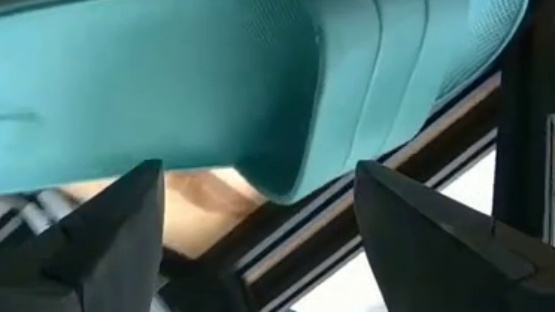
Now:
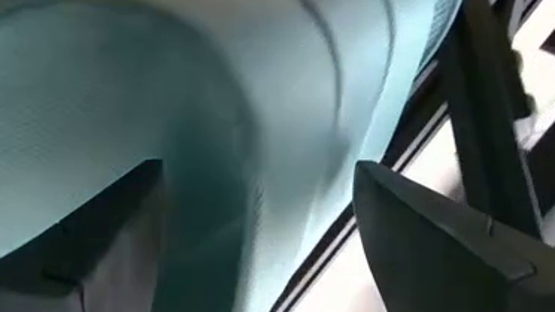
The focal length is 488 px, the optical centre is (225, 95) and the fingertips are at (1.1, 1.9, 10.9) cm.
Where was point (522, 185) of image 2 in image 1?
[541, 178]
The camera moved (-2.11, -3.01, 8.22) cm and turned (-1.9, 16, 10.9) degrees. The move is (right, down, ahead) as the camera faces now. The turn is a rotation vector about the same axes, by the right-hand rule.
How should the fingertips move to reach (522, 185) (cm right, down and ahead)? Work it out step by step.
In image 1: (541, 178)
Lens distortion: small
Corrected for the turn = (541, 178) rotated by (1.9, -16, -10.9) degrees = (380, 111)
Shift in x = 380 - 522 = -142 px
Pixels from centre = 380 - 225 = 155 px
Depth = (focal length · move right - pixels from centre · move ahead) / shift = (488 · (-2.11) - 155 · 8.22) / (-142) = (-1029.68 - 1274.1) / (-142) = -2303.78 / (-142) = 16.2 cm
Right of the camera = (x - centre x) · depth / focal length = (522 - 225) · 16.2 / 488 = 9.9 cm
Down from the camera = (y - centre y) · depth / focal length = (185 - 95) · 16.2 / 488 = 3.0 cm
Offset = (right, down, depth) - fingertips = (9.9, 3.0, 16.2) - (1.1, 1.9, 10.9) = (8.8, 1.1, 5.3) cm
Between the fingers? no
